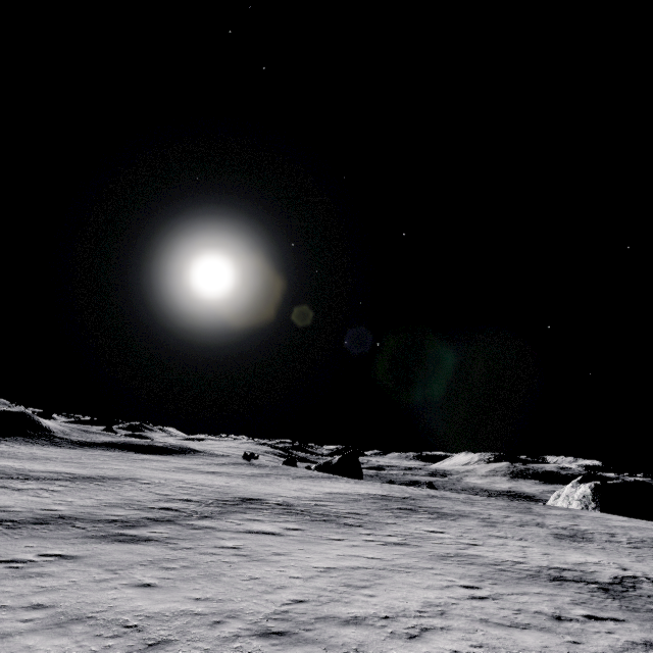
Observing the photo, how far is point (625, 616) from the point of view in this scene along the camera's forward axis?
1001cm

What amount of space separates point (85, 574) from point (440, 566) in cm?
1254

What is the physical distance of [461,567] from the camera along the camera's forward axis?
13539mm

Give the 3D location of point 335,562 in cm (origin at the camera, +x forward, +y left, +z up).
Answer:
(1255, -33, -908)

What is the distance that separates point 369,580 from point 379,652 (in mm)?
4714

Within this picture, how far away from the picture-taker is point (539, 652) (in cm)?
730

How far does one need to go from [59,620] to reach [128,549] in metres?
5.77

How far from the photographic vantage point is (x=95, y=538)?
12.8 m

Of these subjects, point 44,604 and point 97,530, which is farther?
point 97,530

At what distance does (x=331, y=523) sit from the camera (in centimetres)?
2028

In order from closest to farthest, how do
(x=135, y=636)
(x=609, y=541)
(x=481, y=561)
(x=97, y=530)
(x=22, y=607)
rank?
(x=135, y=636) → (x=22, y=607) → (x=97, y=530) → (x=481, y=561) → (x=609, y=541)

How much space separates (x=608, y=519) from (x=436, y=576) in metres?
38.7

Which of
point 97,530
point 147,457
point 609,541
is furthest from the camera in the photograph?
point 147,457

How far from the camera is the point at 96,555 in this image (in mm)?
10914

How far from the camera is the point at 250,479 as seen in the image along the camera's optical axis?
41.1 m

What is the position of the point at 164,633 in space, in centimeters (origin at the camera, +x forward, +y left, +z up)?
(662, 328, -622)

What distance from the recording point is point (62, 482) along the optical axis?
24.7 m

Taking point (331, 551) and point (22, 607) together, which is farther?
point (331, 551)

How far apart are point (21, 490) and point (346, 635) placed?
23.7 meters

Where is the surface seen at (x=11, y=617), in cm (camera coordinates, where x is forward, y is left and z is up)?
(669, 645, -597)

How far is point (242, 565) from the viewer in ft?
36.7

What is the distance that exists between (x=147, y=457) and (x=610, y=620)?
2521 inches

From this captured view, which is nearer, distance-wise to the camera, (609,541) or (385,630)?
(385,630)
